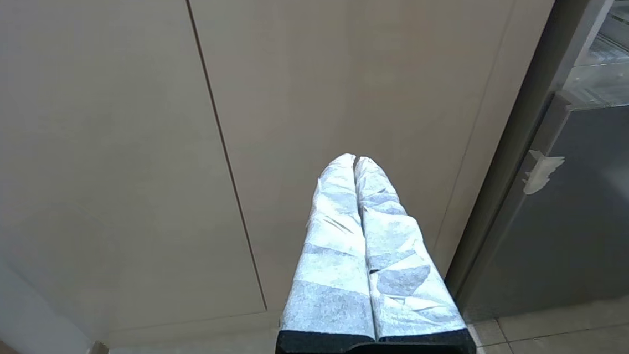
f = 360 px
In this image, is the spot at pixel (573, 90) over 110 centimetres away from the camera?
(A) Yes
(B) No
(B)
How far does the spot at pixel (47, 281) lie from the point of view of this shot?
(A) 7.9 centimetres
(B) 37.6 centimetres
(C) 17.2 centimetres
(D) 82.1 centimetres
(D)
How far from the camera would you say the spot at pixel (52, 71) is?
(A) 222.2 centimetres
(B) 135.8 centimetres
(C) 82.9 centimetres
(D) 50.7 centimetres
(D)
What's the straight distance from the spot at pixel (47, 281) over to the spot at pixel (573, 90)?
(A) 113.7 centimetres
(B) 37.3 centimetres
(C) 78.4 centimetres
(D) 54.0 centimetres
(A)
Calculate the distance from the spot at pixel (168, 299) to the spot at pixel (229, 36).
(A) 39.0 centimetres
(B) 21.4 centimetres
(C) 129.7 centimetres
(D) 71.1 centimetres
(D)
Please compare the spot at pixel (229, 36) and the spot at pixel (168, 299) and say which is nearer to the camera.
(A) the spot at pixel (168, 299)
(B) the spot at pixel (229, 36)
(B)
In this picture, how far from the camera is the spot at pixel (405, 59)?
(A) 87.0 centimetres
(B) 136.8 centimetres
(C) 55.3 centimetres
(C)
